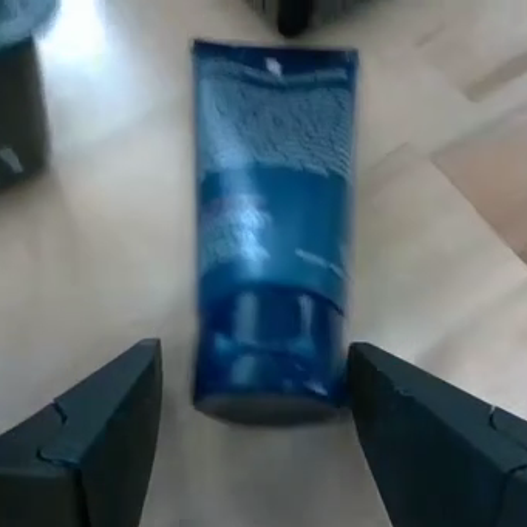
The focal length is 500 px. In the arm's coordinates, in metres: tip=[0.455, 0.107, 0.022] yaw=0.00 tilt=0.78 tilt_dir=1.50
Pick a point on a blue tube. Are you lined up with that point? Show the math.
Blue tube: at (269, 231)
Going straight down, the gripper lands at: (253, 370)
Gap right in the picture: about 0.000 m
Gap up in the picture: about 0.021 m
Picture right, in the arm's axes = (cos(yaw), sin(yaw)) = (cos(0.00), sin(0.00)) = (1.000, 0.000)
Picture up, in the arm's axes = (-sin(yaw), cos(yaw)) = (0.000, 1.000)
Move = gap right * picture right + gap up * picture up = 0.000 * (1.000, 0.000) + 0.021 * (0.000, 1.000) = (0.000, 0.021) m
New position = tip + move = (0.455, 0.107) + (0.000, 0.021) = (0.455, 0.128) m
Distance to move = sqrt(0.000^2 + 0.021^2) = 0.021 m
Lined up (within 0.02 m)? 0.021 >= 0.02, so no
